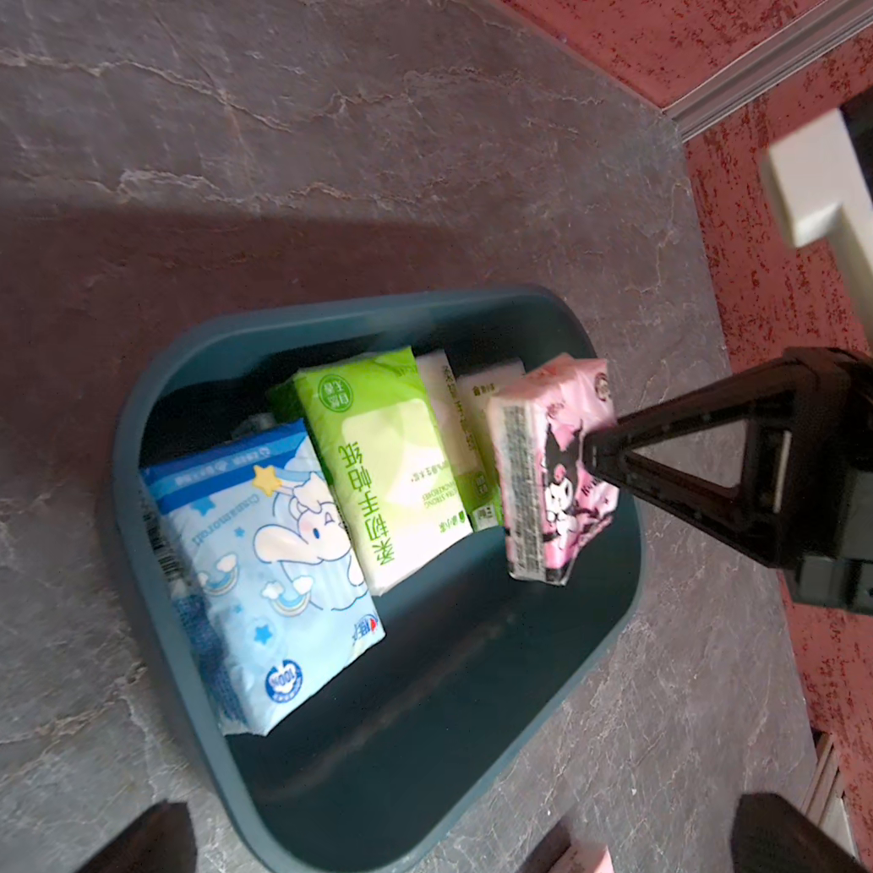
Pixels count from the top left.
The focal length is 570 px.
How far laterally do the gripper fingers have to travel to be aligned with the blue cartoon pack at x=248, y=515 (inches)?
left 2.4 in
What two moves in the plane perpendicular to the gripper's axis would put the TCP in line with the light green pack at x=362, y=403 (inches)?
left 1.4 in; up 1.1 in
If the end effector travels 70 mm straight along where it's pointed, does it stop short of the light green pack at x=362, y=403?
yes
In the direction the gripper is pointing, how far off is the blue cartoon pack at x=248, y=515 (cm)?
about 7.8 cm
